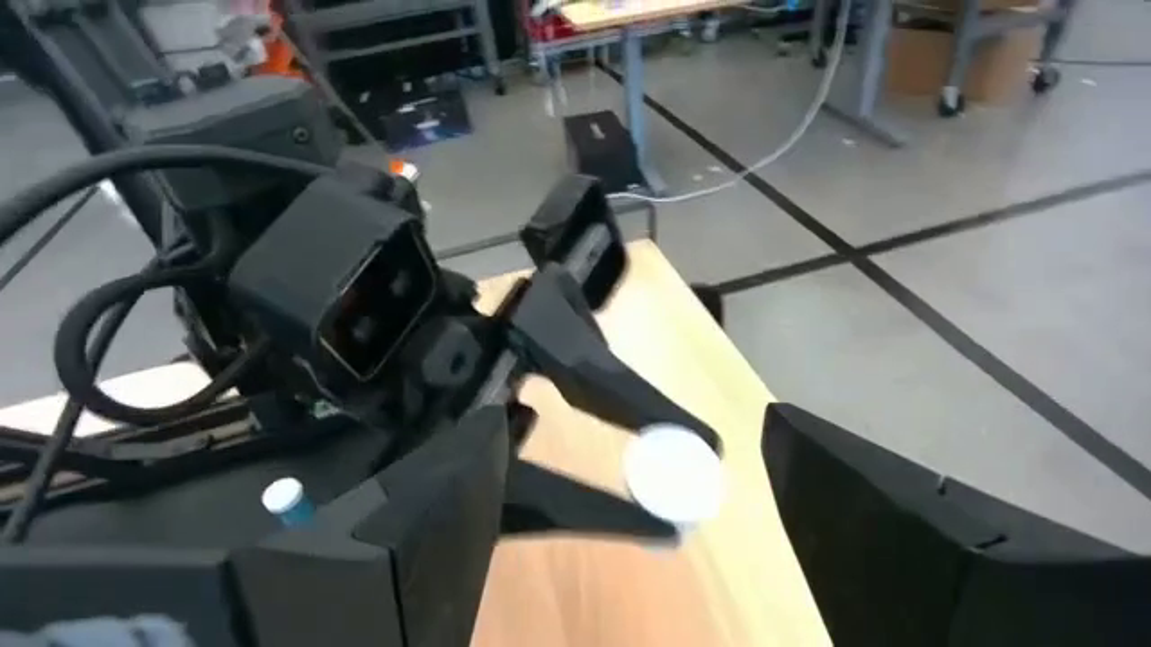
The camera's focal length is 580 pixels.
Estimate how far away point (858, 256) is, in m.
2.096
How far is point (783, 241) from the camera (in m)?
2.223
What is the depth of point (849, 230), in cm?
221.8
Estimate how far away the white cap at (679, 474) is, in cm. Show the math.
Real span ≈ 2.8 cm
Endpoints: (624, 474), (723, 474)
Apparent span = 723 - 624 = 99 px
Distance = focal length * real span / apparent span = 580 * 2.8 / 99 = 16.4 cm
